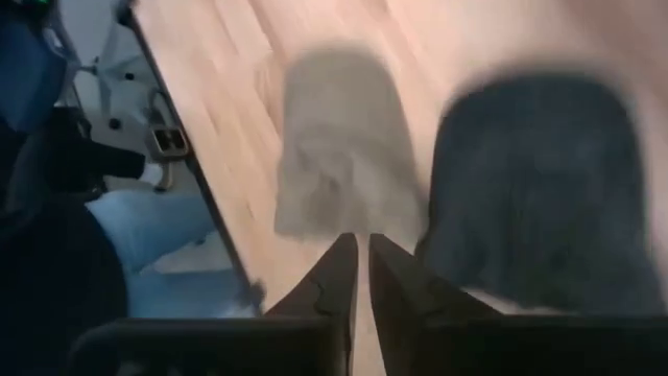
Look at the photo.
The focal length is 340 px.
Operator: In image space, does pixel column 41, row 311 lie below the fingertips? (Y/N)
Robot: Y
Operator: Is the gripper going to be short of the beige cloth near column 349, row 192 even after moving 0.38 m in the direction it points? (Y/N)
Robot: N
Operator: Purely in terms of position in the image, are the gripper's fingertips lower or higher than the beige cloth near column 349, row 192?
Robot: lower
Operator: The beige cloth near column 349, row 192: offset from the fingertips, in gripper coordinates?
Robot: right 0.005 m, then down 0.052 m, then forward 0.185 m
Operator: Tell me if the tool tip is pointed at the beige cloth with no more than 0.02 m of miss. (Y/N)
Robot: N
